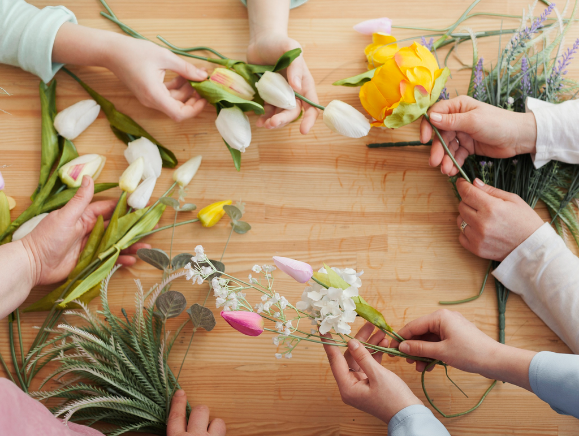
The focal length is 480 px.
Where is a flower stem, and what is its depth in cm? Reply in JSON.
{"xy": [447, 149], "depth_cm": 62.8}
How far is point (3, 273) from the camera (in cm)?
62.7
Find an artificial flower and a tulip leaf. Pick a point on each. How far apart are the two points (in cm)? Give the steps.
Artificial flower: at (403, 87), depth ~ 57.4 cm
Tulip leaf: at (125, 124), depth ~ 71.8 cm
Difference in the image plane ~ 38.0 cm
Depth difference = 71.8 - 57.4 = 14.4 cm
Distance = sqrt(difference in the image plane**2 + depth difference**2) = sqrt(38.0**2 + 14.4**2) = 40.6 cm
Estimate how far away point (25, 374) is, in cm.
67.4
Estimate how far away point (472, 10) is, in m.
0.736
